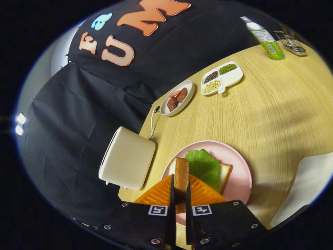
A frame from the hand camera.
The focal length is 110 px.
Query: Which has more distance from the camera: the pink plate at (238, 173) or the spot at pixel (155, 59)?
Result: The spot at pixel (155, 59) is farther.
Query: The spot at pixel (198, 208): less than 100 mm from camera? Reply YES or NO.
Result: YES.
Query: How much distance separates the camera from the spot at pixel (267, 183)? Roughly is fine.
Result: Close to 90 mm.
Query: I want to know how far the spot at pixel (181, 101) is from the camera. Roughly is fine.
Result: 431 mm from the camera.
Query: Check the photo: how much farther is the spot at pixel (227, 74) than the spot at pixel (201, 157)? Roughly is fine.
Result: 95 mm, approximately.
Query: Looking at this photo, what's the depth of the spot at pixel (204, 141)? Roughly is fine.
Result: Looks like 204 mm.
